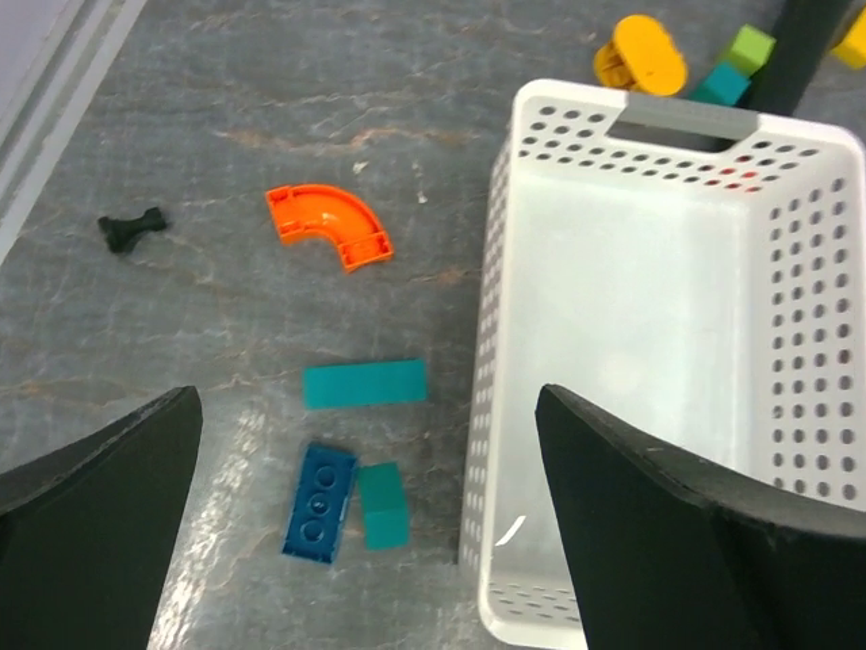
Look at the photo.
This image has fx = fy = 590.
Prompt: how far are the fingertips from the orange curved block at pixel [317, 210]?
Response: About 9.8 inches

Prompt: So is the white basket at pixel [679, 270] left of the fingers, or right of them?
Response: Right

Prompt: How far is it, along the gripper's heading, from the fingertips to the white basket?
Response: About 8.0 inches

